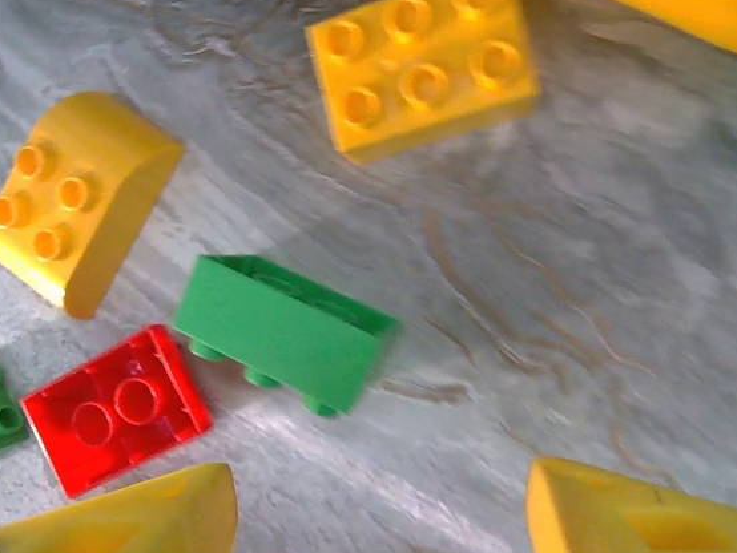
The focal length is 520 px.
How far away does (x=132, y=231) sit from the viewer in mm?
157

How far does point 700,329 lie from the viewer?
0.419ft

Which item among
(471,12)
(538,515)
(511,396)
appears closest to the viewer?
(538,515)

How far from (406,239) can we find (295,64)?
0.193 feet

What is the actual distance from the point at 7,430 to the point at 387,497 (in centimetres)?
12.1

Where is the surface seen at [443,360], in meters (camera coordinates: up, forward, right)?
(-0.023, 0.142, 0.021)

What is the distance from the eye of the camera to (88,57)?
162 millimetres

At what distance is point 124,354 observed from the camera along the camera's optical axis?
13.9 centimetres

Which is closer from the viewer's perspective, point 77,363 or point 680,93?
point 680,93

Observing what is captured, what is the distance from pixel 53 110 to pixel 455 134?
111mm

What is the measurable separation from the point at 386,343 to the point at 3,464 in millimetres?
144

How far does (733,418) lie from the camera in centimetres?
12.7

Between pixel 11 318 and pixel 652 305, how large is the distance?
0.20 meters

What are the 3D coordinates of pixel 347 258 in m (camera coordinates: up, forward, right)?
(0.005, 0.147, -0.006)

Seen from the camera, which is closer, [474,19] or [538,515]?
[538,515]

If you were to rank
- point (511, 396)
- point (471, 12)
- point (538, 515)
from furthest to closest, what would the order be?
point (511, 396)
point (471, 12)
point (538, 515)

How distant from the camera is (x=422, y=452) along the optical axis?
0.14 m

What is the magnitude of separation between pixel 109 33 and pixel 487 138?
0.391 feet

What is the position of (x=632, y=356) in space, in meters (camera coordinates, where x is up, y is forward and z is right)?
(-0.021, 0.131, 0.068)

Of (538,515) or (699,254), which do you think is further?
(699,254)

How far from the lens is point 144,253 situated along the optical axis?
0.16 meters

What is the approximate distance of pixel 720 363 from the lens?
127 millimetres

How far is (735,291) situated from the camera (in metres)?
0.13
